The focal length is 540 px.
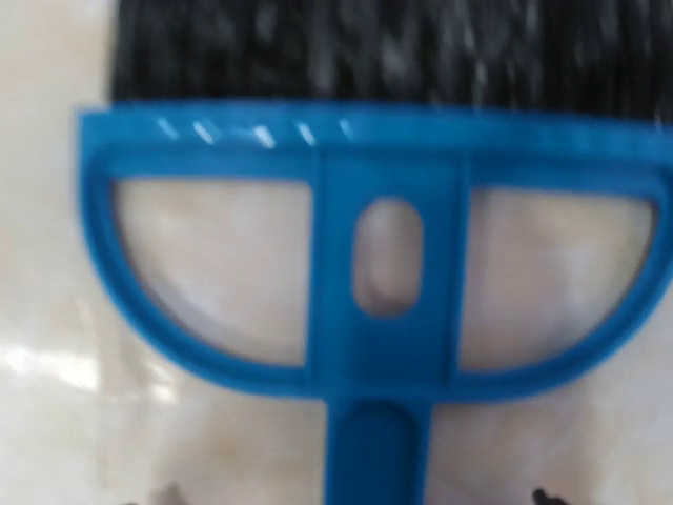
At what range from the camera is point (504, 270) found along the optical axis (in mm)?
93

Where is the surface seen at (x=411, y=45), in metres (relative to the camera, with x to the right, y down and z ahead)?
(0.014, -0.035, 0.088)

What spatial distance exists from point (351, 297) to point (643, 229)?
0.056 metres

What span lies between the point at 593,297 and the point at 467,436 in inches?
1.38

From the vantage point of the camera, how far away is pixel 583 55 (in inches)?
3.42

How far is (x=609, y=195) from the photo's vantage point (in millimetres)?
90

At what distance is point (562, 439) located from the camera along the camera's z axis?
0.315 ft

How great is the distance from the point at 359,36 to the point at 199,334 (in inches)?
2.36

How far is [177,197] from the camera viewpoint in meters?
0.094

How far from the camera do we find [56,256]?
9.6 cm

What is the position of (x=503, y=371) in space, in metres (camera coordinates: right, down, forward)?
(0.031, 0.022, 0.094)

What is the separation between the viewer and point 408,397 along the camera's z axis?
0.295 feet

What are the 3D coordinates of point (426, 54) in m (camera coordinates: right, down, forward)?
(0.016, -0.034, 0.088)

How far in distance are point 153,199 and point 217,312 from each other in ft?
0.078

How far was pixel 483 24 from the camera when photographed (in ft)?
0.285

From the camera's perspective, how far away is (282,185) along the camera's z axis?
9.3cm

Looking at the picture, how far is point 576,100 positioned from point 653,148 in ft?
0.052

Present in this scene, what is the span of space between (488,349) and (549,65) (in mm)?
52
